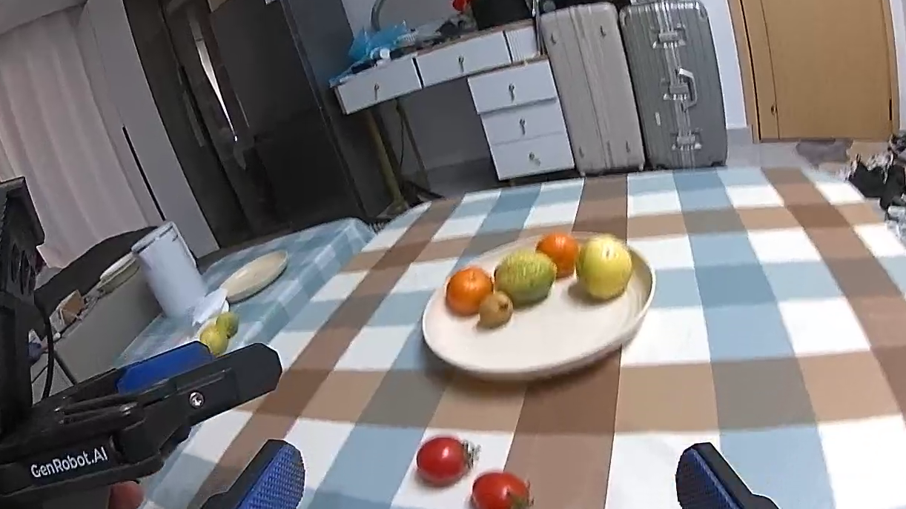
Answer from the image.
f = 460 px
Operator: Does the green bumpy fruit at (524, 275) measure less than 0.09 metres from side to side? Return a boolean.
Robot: true
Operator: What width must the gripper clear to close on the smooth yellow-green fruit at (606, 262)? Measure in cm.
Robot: 4.7 centimetres
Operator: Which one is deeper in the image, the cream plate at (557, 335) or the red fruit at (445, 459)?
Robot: the cream plate
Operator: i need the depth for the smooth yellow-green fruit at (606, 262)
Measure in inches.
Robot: 14.0 inches
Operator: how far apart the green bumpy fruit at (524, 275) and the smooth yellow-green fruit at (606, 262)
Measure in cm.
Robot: 7.0 centimetres
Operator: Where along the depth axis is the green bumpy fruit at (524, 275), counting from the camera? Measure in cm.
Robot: 38.1 centimetres
